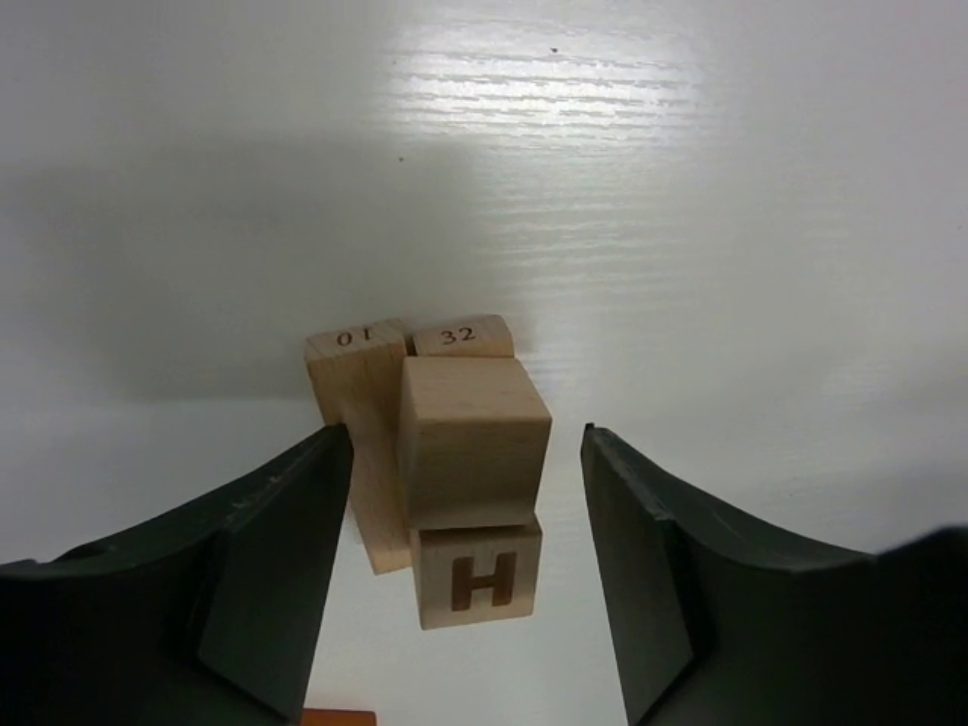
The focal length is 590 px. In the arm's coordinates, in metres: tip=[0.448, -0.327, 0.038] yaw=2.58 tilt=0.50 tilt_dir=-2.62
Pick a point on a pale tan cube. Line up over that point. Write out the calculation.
Pale tan cube: at (475, 419)
Going straight down, the gripper lands at: (462, 437)
Error right in the image ≈ -0.002 m
Error up in the image ≈ 0.018 m
Image right, in the arm's axes = (cos(yaw), sin(yaw)) = (cos(2.58), sin(2.58)) = (-0.846, 0.533)
Image up, in the arm's axes = (-sin(yaw), cos(yaw)) = (-0.533, -0.846)
Move = error right × image right + error up × image up = -0.002 × (-0.846, 0.533) + 0.018 × (-0.533, -0.846) = (-0.008, -0.016) m
Goal = tip + move = (0.448, -0.327) + (-0.008, -0.016) = (0.440, -0.343) m
Length of the move = √((-0.008)² + (-0.016)²) = 0.018 m
Already lined up (within 0.02 m)? 0.018 < 0.02, so yes
